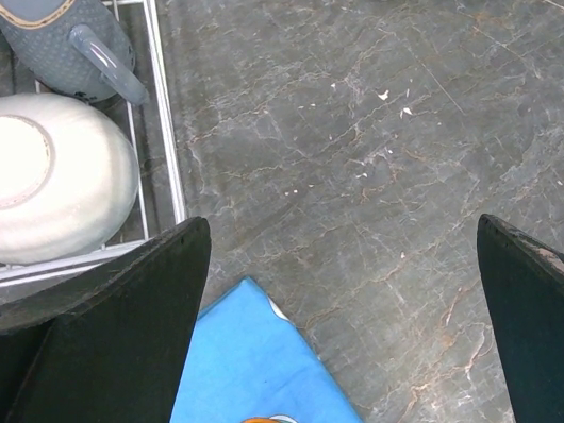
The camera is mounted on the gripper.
On which side of the gripper's jaws does the grey mug appear in the photo, left or right? Left
In the wrist camera image, does the white bowl located at column 33, row 180 need to be moved right or left to be at the dish rack located at column 161, row 104? Right
When the dish rack located at column 161, row 104 is moved to the white bowl located at column 33, row 180, is the motion up or down in the image? Down
The folded blue cloth located at column 245, row 360: which way does the grey mug have to move to get there, right or left? Right
quick one: in the image, would the folded blue cloth located at column 245, row 360 go down or up to get to the white bowl located at column 33, row 180? Up
Regarding the picture, is the grey mug down or up from the white bowl located at column 33, row 180? Up
